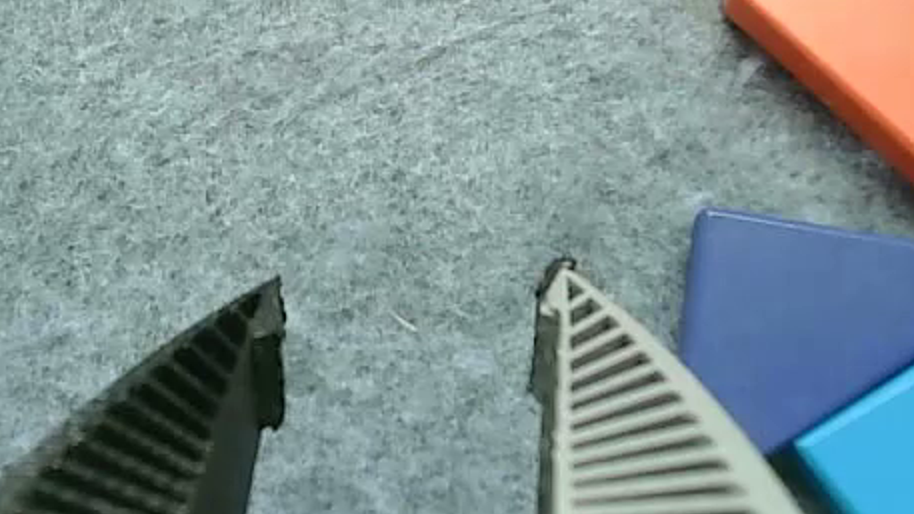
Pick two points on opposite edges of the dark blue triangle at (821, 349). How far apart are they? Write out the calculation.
True span ~ 2.9 cm
Opposite edges: (809, 429), (840, 231)
Span in pixels = sqrt((840 - 809)**2 + (429 - 231)**2) = 200 px
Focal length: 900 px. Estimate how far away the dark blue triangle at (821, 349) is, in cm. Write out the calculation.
Depth = focal length * true span / span in pixels = 900 * 2.9 / 200 = 13.1 cm
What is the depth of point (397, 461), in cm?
14.9
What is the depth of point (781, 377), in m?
0.132
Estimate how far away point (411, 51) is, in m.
0.168
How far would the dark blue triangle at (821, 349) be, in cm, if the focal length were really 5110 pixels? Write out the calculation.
Depth = focal length * true span / span in pixels = 5110 * 2.9 / 200 = 74.1 cm
